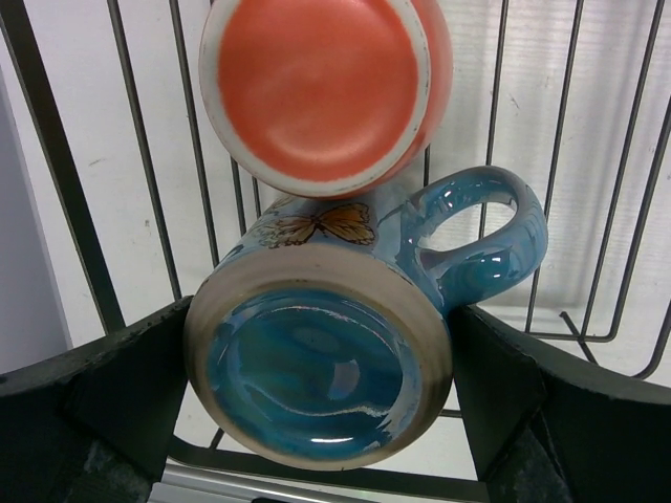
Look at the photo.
To line up with the blue handle, the gripper should sidestep right.
The gripper backs away from the dish rack near (17, 30) by moving to the right.
Relative to the light blue cup near (318, 337), the blue handle is on the right in the image.
The horizontal direction the dish rack near (17, 30) must move in the image to reach the orange-red cup near (327, 91) is right.
Toward the orange-red cup near (327, 91), the blue handle must move in the image in this vertical direction: up.
